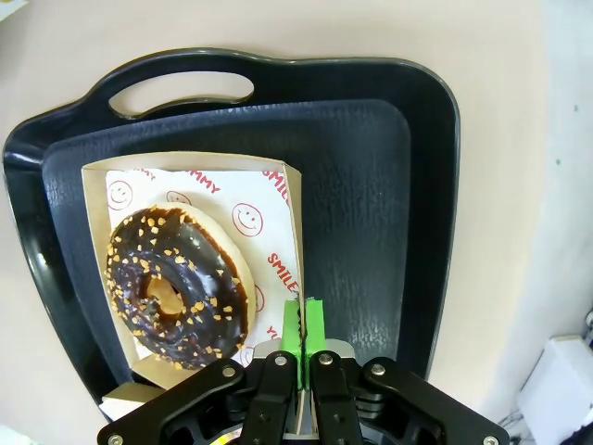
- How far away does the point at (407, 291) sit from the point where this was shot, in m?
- 0.208 m
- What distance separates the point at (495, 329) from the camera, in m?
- 0.226 m
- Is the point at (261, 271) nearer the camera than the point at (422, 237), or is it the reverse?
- the point at (261, 271)
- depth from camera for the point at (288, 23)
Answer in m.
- 0.157 m
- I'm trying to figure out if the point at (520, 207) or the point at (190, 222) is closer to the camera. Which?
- the point at (190, 222)
